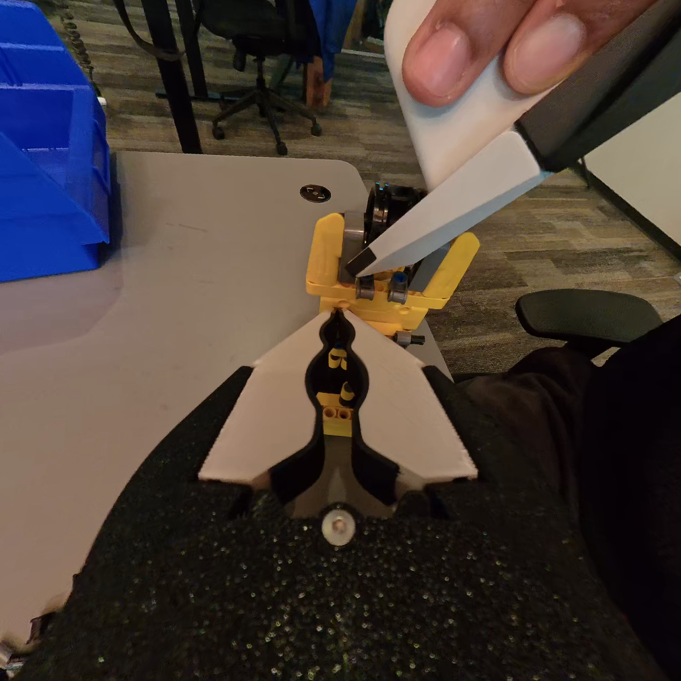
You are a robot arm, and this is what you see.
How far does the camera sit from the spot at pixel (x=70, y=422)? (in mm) 167 millimeters or so.
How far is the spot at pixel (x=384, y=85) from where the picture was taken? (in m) 2.728 meters or so.
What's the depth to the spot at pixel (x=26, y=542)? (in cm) It's roughly 13.7 centimeters from the lens.
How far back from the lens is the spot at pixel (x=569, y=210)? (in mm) The spot at pixel (x=569, y=210) sits about 1962 millimeters away.
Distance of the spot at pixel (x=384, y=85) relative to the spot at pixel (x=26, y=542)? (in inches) I get 142.6 inches.
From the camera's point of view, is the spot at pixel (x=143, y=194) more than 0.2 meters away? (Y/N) Y.
